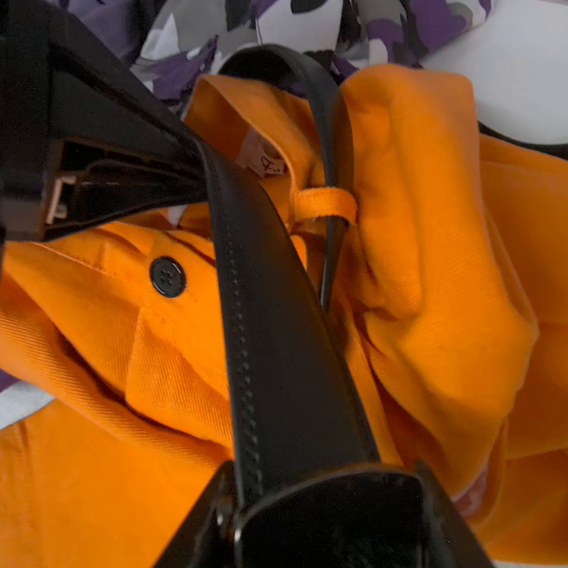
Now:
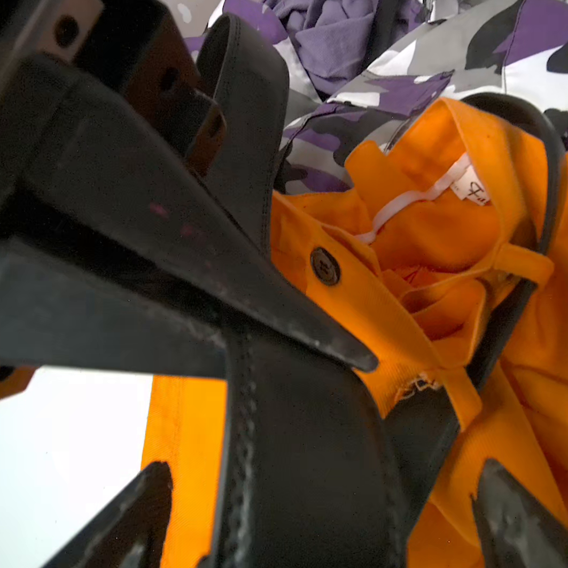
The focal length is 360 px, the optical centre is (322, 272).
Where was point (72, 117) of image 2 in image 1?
moved
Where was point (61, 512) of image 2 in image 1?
out of view
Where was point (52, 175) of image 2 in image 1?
moved
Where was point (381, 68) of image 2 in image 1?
[153, 51]
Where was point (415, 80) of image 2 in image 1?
[188, 55]
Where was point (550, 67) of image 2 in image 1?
[294, 9]
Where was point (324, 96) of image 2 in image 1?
hidden
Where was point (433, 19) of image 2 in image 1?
out of view
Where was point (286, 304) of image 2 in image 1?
moved
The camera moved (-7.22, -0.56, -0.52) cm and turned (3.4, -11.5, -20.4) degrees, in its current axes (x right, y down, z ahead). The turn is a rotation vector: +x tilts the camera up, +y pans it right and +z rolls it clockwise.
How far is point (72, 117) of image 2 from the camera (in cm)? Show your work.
Match in image 1: it moved, so can't triangulate
Depth ≈ 6.2 cm
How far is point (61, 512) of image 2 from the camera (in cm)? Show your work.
Match in image 1: out of view, so can't triangulate
Depth ≈ 25.0 cm
